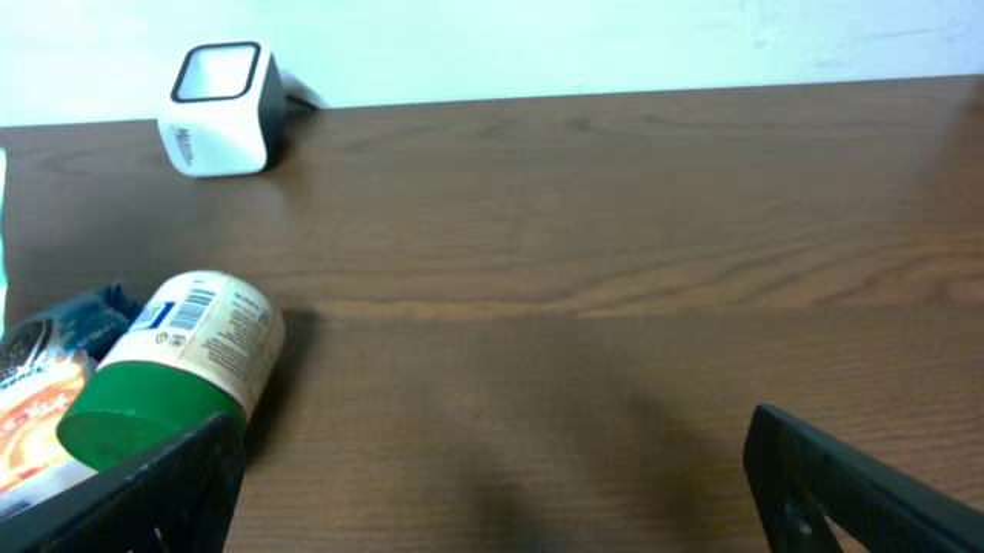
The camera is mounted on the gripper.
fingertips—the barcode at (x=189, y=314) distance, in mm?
180
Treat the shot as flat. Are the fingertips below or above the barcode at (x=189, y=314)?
below
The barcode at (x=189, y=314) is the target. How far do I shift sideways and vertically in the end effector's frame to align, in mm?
left 131; down 35
